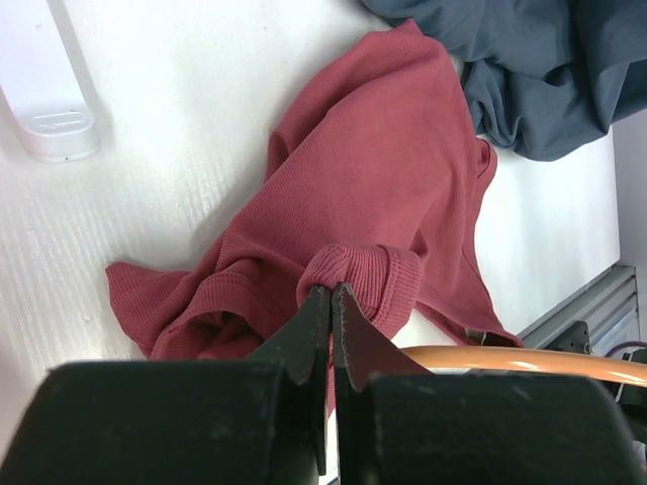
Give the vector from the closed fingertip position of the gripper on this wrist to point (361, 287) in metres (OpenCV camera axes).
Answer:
(0.012, -0.002, 0.007)

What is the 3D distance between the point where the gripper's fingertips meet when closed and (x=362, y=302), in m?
0.016

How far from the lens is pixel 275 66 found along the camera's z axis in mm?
254

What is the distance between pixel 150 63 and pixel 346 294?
173mm

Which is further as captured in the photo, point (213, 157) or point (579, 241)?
point (579, 241)

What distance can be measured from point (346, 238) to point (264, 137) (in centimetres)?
8.3

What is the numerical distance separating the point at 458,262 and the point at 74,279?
27.2 centimetres

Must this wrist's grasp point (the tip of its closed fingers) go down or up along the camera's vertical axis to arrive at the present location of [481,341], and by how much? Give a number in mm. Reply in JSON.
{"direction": "down", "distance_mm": 73}

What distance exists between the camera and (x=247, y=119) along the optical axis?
0.802 feet

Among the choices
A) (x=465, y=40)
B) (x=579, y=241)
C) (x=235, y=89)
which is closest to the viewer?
(x=235, y=89)

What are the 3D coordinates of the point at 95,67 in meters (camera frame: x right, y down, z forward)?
(-0.117, -0.088, 0.196)

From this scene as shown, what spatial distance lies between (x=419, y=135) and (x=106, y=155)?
8.01 inches

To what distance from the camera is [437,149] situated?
0.299m

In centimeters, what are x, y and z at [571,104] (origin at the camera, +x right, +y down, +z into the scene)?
(23.7, -13.5, 38.2)

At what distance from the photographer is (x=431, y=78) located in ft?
0.915

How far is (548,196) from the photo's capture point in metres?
0.471

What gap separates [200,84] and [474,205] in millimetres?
248

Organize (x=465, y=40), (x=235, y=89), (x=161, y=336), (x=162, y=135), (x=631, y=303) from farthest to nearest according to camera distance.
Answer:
(x=631, y=303) > (x=465, y=40) > (x=235, y=89) > (x=162, y=135) > (x=161, y=336)

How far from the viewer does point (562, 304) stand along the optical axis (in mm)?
508

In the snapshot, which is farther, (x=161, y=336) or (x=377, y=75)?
(x=377, y=75)

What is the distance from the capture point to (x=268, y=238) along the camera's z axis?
0.721 feet

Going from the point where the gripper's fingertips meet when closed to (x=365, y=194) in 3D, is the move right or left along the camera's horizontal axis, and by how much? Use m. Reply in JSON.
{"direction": "right", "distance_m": 0.023}

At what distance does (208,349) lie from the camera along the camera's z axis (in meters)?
0.202

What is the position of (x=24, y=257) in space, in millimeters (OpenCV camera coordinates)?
(-142, 7, 182)

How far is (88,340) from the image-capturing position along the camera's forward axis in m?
0.199

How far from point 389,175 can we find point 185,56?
146mm

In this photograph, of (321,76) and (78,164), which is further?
(321,76)
